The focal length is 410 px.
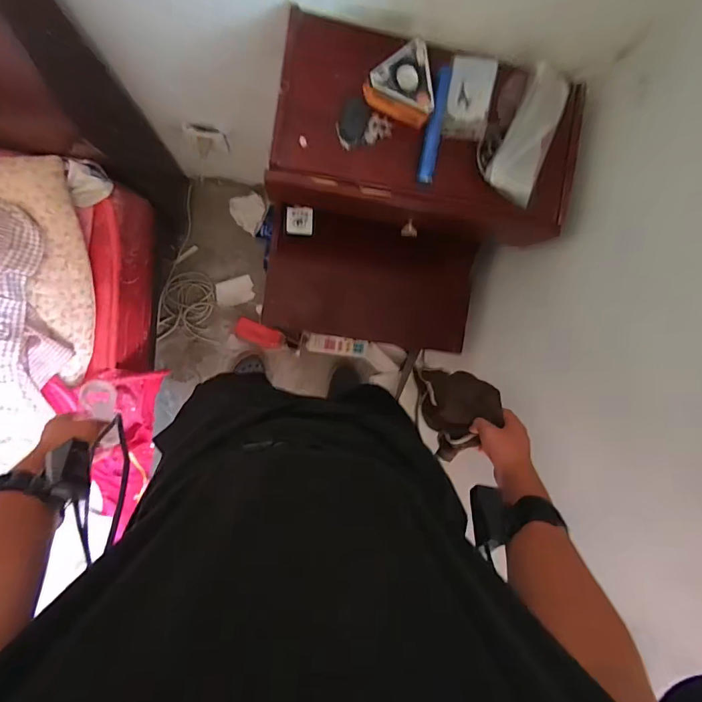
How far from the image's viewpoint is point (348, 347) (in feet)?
3.984

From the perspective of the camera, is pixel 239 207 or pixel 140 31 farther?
pixel 239 207

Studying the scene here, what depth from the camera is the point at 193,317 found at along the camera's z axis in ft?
3.799

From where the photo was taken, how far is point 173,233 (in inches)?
43.42

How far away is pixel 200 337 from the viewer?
117.5 cm

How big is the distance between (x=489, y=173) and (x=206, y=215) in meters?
0.863

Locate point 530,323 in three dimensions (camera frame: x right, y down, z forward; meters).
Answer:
(0.289, -0.044, 0.661)

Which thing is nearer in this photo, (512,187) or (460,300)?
(512,187)

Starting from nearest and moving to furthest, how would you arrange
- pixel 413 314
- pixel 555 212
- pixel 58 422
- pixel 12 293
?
pixel 58 422 < pixel 555 212 < pixel 12 293 < pixel 413 314

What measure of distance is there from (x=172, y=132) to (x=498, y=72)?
2.108ft

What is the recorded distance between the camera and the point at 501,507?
0.458 meters

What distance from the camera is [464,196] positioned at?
58.9 centimetres

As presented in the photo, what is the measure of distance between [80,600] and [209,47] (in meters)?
0.895

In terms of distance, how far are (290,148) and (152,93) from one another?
18.25 inches

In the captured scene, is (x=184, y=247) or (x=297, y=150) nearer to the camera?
(x=297, y=150)

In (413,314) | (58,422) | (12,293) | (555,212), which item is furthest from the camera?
(413,314)

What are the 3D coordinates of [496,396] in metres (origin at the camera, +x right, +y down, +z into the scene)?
(0.222, 0.070, 0.627)

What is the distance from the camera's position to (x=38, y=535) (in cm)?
33.3

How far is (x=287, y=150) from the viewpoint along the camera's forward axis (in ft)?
1.726

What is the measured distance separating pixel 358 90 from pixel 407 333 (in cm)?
47.5

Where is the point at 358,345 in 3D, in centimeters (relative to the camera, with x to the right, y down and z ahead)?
(2.1, -1.7, 121.4)

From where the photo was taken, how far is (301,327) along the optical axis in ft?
2.729

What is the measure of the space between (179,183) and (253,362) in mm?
506
